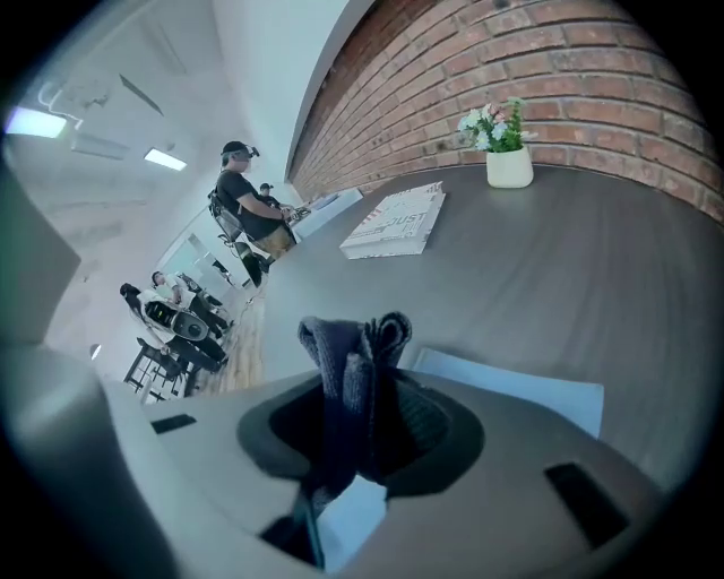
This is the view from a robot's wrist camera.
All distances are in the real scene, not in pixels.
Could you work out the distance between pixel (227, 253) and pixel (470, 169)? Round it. about 463 centimeters
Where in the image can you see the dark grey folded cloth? (345, 374)
